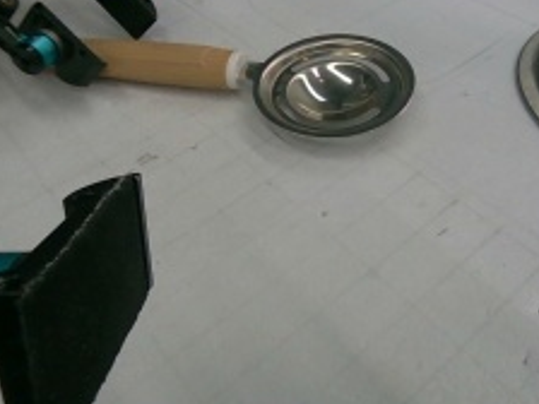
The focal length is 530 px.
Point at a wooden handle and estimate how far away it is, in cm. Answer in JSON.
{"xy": [150, 63], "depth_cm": 25.4}
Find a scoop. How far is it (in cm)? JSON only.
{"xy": [333, 85], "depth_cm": 24.5}
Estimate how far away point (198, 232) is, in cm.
20.0
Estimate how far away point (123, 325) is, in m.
0.09
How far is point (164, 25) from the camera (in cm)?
30.6
